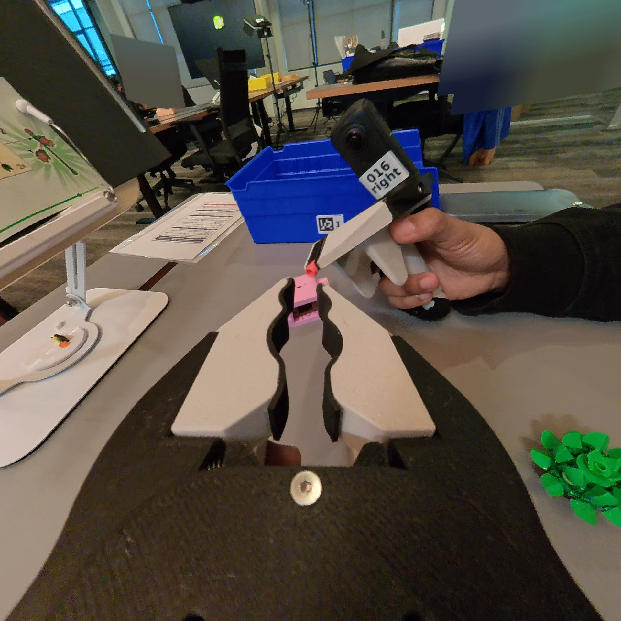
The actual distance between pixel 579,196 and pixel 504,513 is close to 259.5 cm.
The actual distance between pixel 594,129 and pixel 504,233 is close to 405.6 cm.
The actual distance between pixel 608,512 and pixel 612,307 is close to 18.1 cm.
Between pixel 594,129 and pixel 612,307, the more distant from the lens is pixel 594,129.
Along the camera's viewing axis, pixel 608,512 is 13.7 cm out.
